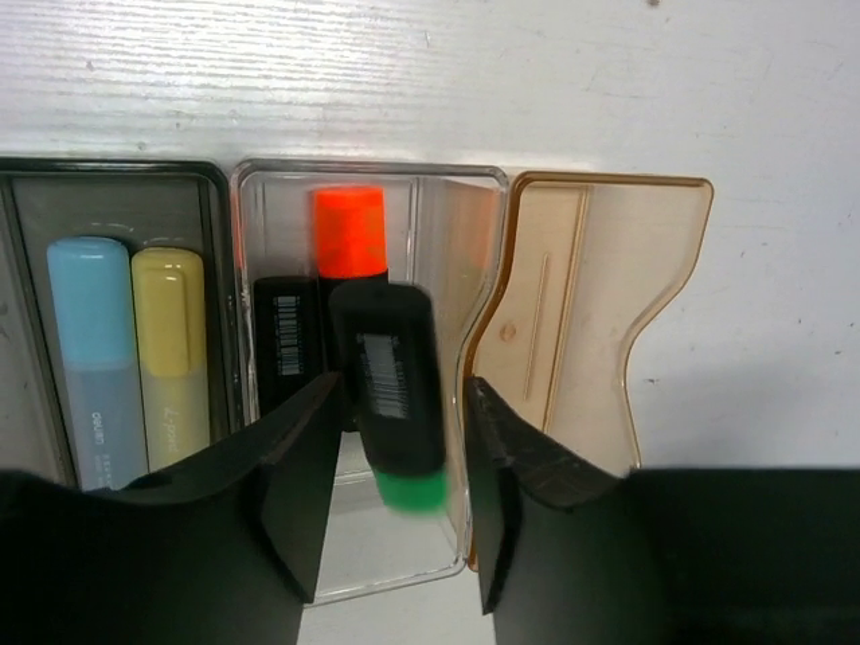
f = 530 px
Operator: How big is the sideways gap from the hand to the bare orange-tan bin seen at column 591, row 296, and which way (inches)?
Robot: right: 3.6 inches
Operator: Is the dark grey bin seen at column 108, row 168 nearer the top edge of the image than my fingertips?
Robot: yes
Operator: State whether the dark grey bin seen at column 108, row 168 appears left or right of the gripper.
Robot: left
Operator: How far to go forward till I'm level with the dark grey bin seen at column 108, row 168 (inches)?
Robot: 2.9 inches
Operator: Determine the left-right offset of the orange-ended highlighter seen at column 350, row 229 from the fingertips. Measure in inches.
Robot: left: 0.8 inches
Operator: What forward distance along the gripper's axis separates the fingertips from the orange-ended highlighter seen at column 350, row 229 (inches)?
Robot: 2.7 inches
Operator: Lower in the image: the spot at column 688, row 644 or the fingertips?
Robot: the spot at column 688, row 644
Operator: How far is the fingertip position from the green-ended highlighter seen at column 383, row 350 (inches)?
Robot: 0.9 inches
